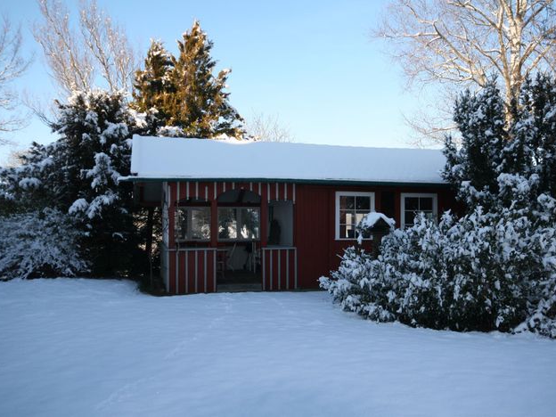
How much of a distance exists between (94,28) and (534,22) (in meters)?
19.8

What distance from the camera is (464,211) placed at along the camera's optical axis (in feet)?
41.9

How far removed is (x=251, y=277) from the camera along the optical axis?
12.7 m

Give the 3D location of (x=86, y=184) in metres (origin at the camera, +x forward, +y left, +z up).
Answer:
(13.76, 5.40, 0.67)

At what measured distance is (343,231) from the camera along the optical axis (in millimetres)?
12037

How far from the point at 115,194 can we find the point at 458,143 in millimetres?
14575

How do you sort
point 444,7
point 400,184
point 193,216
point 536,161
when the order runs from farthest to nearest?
point 444,7 > point 193,216 > point 400,184 > point 536,161

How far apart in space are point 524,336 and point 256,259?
27.4 ft

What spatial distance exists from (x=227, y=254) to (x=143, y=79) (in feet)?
40.5

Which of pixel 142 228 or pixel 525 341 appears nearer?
pixel 525 341

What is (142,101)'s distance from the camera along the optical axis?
2290cm

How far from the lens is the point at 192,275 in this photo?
10.9 metres

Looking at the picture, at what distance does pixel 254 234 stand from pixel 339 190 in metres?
3.65

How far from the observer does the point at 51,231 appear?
12.9 m

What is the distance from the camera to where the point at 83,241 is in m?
13.2

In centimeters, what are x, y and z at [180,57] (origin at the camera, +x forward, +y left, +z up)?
(2333, 469, 726)

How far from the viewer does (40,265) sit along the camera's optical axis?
12521mm

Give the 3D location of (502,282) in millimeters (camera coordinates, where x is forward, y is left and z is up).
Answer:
(7180, -3381, -1118)

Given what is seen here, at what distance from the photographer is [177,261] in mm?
10755

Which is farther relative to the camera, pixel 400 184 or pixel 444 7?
pixel 444 7

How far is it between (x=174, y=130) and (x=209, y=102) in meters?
6.84

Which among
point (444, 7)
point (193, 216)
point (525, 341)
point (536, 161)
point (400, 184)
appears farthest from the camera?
point (444, 7)

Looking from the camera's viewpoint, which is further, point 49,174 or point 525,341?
point 49,174
